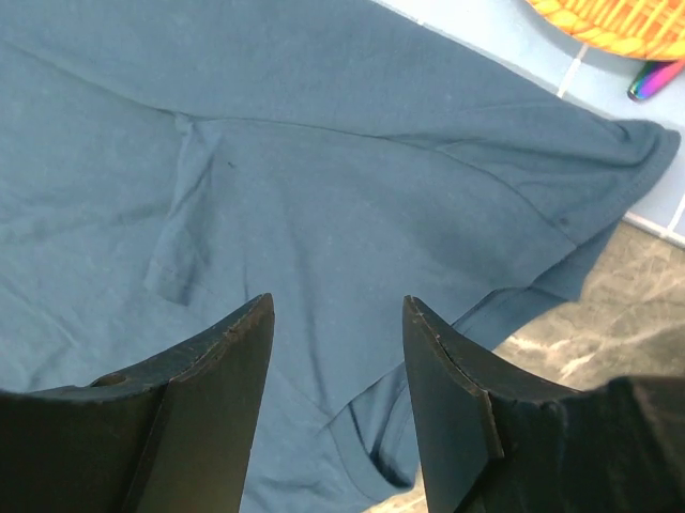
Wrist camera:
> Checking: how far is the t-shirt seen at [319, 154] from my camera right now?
23.7 centimeters
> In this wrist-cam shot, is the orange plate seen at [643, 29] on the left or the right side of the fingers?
right
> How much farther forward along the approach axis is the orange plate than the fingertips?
12.3 centimeters
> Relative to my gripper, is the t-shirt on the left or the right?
left
